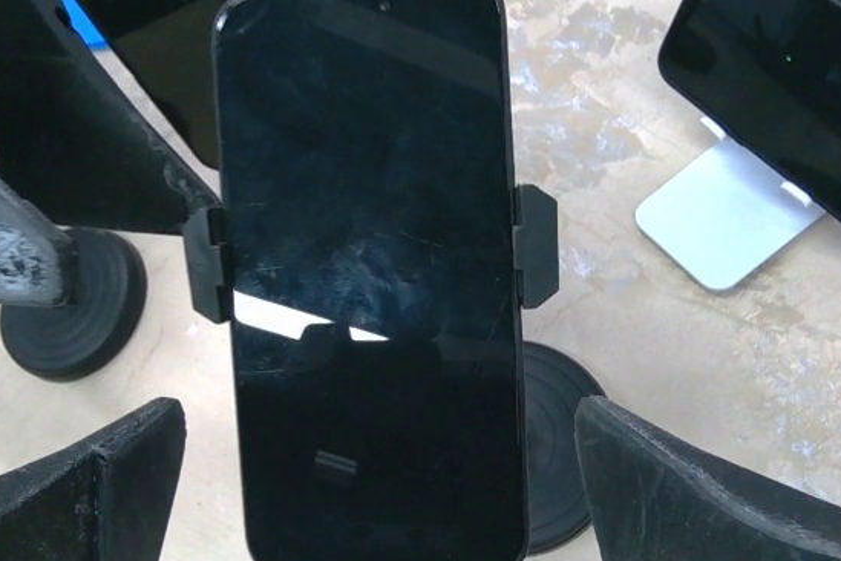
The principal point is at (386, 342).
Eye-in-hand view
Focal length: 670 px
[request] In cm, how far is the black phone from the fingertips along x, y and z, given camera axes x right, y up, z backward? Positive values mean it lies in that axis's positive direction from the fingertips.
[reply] -0.3, 3.2, -1.1
